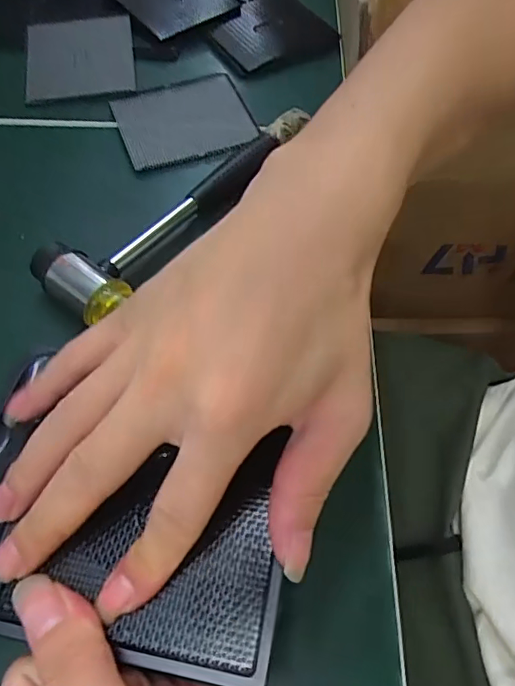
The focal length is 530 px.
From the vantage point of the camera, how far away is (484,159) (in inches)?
18.96

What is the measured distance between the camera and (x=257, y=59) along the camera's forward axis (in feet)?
1.585

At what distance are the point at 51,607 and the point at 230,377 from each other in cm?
10.6

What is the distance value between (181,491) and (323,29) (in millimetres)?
494

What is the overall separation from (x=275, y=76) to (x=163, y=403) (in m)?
0.403

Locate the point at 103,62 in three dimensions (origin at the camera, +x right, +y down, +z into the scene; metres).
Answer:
(-0.137, -0.251, 0.474)

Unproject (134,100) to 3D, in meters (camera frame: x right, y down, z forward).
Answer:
(-0.107, -0.211, 0.462)

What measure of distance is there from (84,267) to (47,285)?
1.28 inches

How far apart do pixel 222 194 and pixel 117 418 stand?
0.869 ft

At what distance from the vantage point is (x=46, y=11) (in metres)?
0.505

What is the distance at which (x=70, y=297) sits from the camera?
33.8 cm

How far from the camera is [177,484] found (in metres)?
0.178

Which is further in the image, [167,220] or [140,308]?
[167,220]

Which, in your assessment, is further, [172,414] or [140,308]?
[140,308]

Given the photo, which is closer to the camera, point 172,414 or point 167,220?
point 172,414

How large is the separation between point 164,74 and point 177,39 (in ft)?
0.138

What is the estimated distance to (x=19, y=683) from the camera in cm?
18.8

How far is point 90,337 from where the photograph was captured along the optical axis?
0.218 m

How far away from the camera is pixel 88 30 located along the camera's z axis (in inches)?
18.89

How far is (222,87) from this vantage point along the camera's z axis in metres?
0.476

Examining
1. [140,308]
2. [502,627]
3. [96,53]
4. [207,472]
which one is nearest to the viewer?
[207,472]

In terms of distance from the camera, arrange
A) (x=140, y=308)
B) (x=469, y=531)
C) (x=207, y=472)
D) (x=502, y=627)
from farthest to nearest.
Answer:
1. (x=469, y=531)
2. (x=502, y=627)
3. (x=140, y=308)
4. (x=207, y=472)

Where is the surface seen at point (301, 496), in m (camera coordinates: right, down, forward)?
(0.016, 0.056, 0.194)
